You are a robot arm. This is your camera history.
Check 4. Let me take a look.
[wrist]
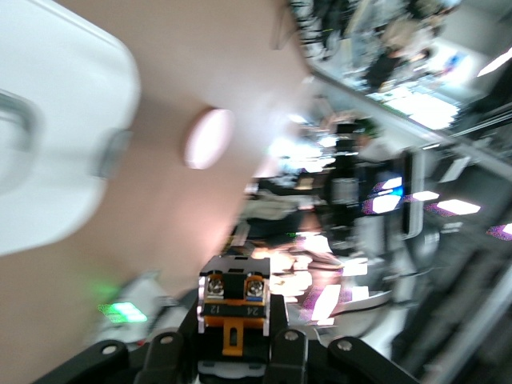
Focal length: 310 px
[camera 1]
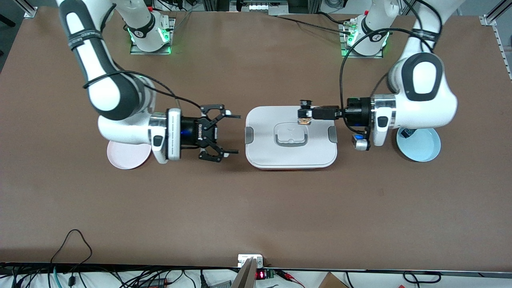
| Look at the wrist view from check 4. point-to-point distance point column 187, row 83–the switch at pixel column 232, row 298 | 64.5 centimetres |
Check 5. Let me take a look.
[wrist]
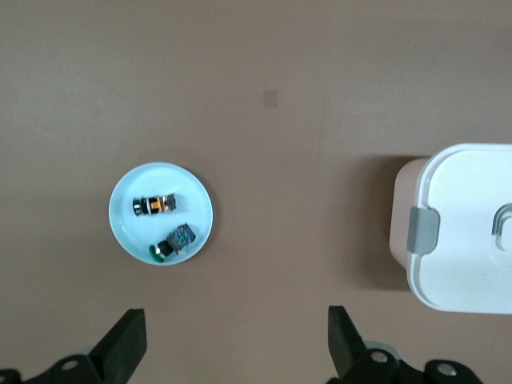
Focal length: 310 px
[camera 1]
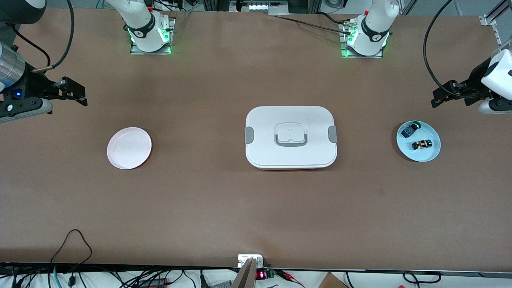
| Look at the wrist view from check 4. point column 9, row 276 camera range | 52.6 centimetres |
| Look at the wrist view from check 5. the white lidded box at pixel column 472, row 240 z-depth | 41.8 centimetres |
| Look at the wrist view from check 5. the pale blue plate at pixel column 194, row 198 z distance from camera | 56.1 centimetres |
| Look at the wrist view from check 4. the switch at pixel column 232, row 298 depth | 12.7 centimetres |
